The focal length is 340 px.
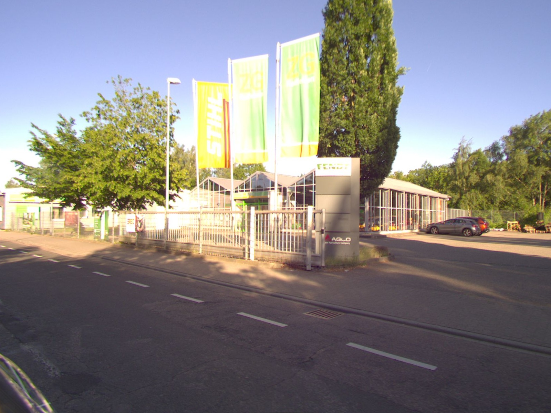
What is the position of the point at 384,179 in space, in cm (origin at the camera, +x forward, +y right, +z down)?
(1278, 411, -99)

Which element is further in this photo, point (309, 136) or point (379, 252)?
point (379, 252)

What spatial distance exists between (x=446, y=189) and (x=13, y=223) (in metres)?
54.0

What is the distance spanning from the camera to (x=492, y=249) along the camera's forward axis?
15421 millimetres

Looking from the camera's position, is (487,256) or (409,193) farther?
(409,193)

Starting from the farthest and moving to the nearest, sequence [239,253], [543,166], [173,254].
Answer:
[543,166]
[239,253]
[173,254]

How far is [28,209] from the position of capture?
113 ft

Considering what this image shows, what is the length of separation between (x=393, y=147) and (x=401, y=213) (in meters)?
18.9

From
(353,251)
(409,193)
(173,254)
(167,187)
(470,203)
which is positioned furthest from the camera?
(470,203)

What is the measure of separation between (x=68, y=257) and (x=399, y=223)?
82.3ft

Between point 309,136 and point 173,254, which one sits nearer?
point 309,136

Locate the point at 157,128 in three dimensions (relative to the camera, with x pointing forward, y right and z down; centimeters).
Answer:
(1696, -573, -369)

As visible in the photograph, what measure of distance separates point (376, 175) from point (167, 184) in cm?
1024

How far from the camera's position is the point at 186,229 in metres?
13.2

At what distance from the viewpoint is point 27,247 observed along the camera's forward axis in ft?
47.3

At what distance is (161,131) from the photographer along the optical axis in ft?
53.4

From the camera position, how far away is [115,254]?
12165 millimetres

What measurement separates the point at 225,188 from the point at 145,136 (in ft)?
65.3

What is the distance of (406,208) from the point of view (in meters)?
29.9

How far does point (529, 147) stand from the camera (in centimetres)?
4892

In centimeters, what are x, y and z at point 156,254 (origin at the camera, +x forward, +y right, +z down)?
(1199, -409, 160)

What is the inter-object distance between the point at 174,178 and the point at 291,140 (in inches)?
346

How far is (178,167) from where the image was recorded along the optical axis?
18.1 m
